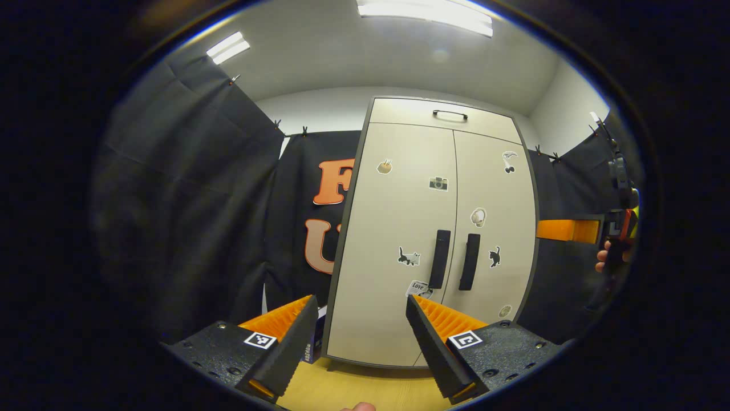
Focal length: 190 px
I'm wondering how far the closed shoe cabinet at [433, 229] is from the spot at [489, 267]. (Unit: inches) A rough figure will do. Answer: 8 inches
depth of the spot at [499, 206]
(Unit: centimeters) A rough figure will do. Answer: 38 centimeters
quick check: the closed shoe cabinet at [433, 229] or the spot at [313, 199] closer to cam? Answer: the closed shoe cabinet at [433, 229]
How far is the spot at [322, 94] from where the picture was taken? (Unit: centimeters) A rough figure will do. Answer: 185 centimeters
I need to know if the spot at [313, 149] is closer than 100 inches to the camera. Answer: yes
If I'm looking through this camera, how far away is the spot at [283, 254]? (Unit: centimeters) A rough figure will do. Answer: 99 centimeters
